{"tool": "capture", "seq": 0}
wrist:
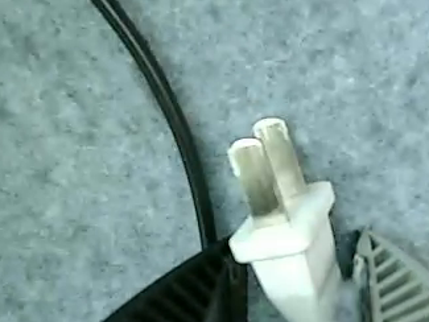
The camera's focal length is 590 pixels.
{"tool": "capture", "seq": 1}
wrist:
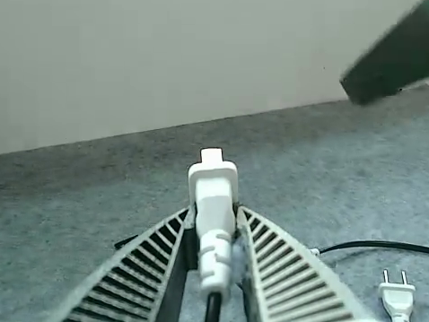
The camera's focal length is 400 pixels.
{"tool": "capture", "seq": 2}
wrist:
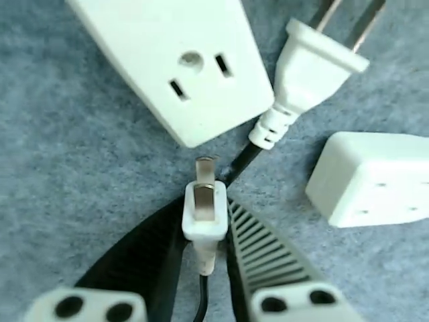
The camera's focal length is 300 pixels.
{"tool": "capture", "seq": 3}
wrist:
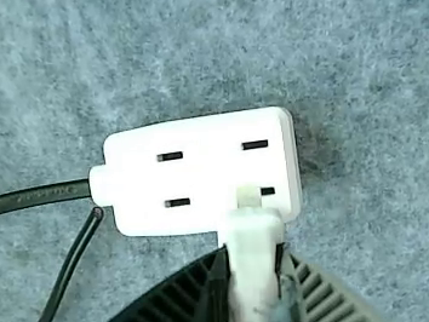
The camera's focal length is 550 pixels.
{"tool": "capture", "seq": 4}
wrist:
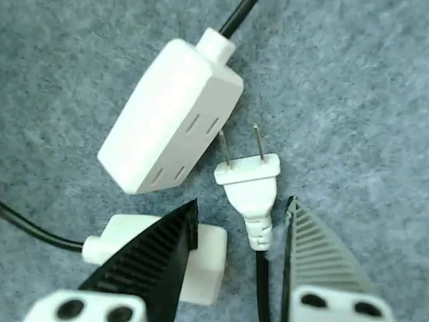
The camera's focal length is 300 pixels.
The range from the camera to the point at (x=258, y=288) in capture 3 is 13 centimeters.
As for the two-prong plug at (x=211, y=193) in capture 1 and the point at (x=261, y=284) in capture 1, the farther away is the two-prong plug at (x=211, y=193) in capture 1.
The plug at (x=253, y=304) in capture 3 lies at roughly 13 centimeters from the camera.
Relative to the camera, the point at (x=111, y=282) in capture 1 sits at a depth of 10 centimeters.
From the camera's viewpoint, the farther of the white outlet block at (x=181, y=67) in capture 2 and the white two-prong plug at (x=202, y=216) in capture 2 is the white two-prong plug.
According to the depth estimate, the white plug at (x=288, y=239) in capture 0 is 10 centimeters from the camera.
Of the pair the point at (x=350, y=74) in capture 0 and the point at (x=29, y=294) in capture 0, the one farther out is the point at (x=29, y=294) in capture 0.
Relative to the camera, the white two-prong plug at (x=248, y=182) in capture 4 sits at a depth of 12 centimeters.
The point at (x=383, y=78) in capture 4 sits 10 centimeters from the camera.
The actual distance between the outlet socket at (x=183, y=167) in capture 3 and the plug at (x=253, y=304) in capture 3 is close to 5 centimeters.
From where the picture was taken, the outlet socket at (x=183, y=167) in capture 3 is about 16 centimeters away.
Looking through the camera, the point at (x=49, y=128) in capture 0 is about 13 centimeters away.
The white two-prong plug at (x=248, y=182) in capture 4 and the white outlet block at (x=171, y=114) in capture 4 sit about 4 centimeters from each other.
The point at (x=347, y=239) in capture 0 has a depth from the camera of 12 centimeters.
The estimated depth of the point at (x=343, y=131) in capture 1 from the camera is 58 centimeters.
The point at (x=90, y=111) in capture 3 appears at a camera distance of 19 centimeters.
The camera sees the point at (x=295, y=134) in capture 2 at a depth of 12 centimeters.
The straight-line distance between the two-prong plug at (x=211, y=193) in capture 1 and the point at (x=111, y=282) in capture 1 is 4 centimeters.
